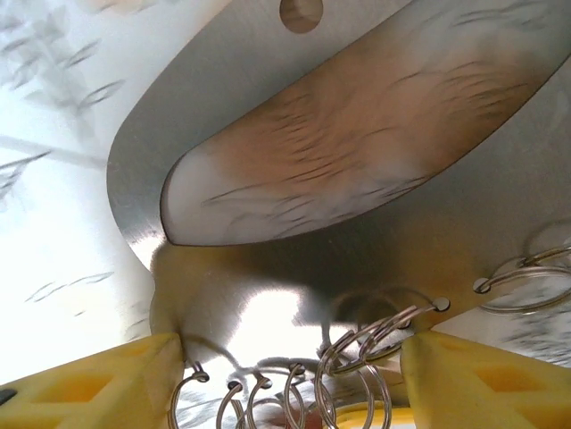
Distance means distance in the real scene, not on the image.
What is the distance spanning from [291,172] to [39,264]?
68mm

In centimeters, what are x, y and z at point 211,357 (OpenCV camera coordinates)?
(-2.1, 3.9, 9.5)

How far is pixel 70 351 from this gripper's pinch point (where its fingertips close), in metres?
0.062

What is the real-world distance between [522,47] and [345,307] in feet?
0.228

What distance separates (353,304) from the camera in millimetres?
89

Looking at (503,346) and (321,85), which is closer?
(321,85)

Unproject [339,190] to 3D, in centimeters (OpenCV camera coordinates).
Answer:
(1.2, -0.5, 8.1)

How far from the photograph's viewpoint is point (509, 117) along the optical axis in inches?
2.95

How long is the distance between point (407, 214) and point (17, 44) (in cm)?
9.2

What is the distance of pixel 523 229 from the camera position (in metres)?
0.083

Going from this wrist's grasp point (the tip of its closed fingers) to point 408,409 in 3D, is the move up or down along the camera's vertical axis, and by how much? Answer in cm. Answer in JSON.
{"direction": "down", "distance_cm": 2.1}

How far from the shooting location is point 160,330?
0.093m

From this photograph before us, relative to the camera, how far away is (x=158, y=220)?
0.083m

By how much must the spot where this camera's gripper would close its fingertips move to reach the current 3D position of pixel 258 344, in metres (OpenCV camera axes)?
(-0.009, -0.001, 0.001)

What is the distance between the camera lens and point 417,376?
8.3 centimetres

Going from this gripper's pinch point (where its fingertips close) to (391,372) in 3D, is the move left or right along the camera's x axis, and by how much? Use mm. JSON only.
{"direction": "right", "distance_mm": 28}

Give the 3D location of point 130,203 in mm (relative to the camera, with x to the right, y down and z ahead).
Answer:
(-37, -3, 82)

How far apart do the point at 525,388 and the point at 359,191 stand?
51 millimetres

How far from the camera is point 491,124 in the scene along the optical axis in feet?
0.248

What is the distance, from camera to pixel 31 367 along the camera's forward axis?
0.321 ft

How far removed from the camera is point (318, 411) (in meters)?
0.100

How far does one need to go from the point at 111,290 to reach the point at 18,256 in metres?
0.024

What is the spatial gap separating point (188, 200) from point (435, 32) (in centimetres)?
6.4
